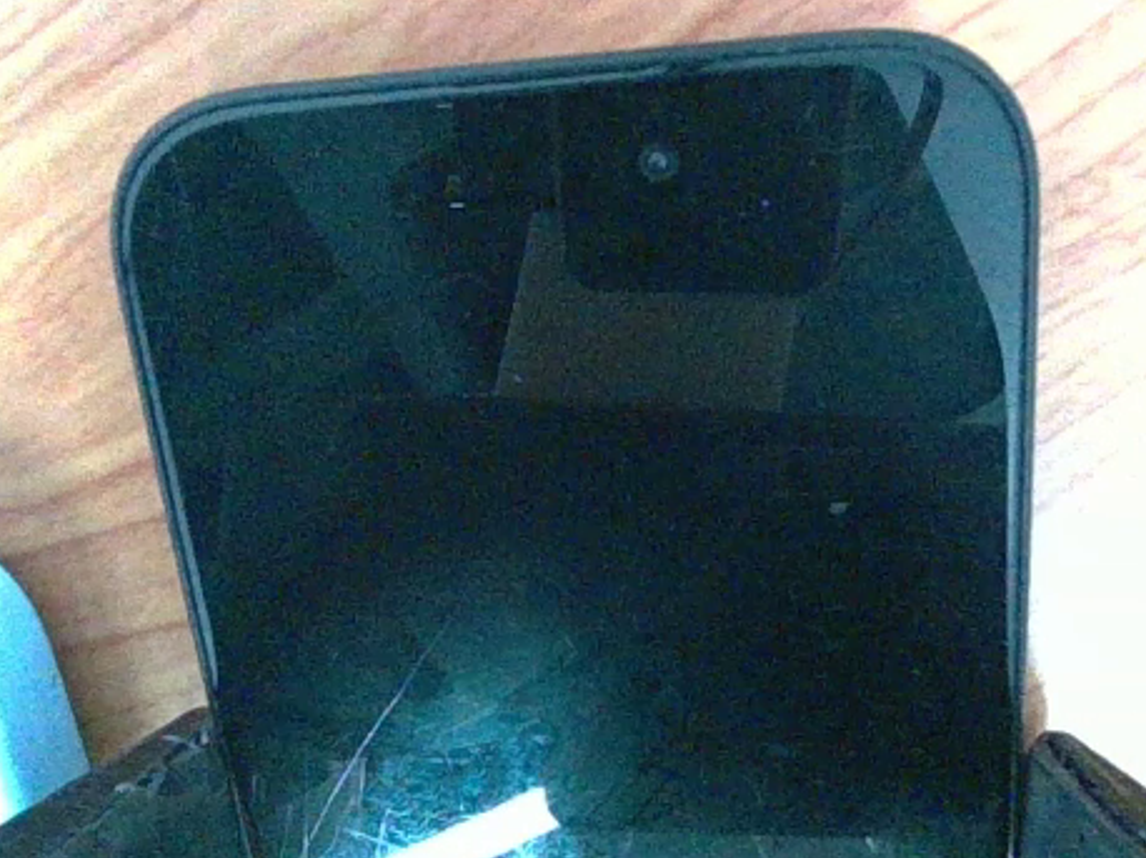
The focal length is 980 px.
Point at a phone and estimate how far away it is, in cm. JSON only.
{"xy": [586, 388], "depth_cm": 7.6}
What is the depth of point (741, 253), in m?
0.074
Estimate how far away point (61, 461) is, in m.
0.090
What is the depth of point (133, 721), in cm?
9.6
